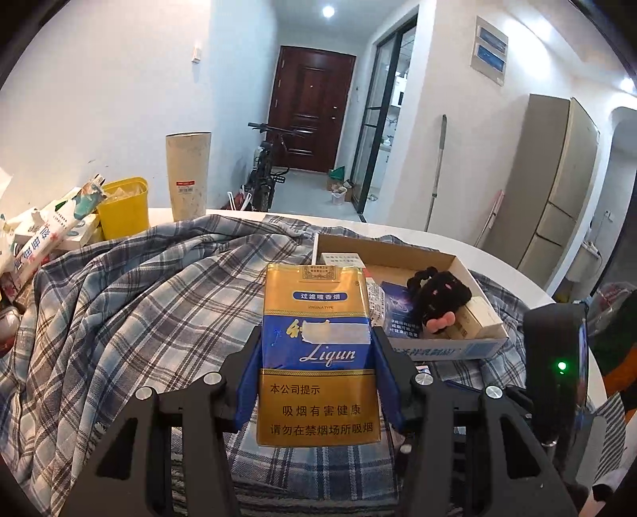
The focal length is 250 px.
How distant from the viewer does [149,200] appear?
80.6 cm

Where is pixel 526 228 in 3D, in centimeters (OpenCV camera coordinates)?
(148.9, -28.9, 126.2)

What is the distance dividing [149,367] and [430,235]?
612mm

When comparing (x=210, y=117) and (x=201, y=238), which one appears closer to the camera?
(x=201, y=238)

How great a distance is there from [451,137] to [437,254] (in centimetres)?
140.2

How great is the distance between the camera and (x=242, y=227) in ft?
1.133

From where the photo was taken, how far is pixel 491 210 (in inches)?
61.24

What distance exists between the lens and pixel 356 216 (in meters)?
2.624

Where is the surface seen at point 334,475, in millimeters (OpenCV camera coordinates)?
(12, 154, 134)

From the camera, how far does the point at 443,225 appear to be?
5.316ft

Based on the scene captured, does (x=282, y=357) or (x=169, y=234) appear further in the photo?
(x=169, y=234)

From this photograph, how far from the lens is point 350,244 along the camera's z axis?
35.9 cm

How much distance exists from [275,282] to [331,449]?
0.468ft

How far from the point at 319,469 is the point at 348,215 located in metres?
2.577

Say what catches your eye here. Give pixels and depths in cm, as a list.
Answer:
- plaid cloth (139, 298): 21.4 cm
- yellow bin (123, 206): 27.6 cm
- tall beige tube (187, 175): 34.3 cm

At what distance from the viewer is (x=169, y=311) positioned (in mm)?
230

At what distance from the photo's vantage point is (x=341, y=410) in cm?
8.9

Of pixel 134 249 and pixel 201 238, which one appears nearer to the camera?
pixel 134 249
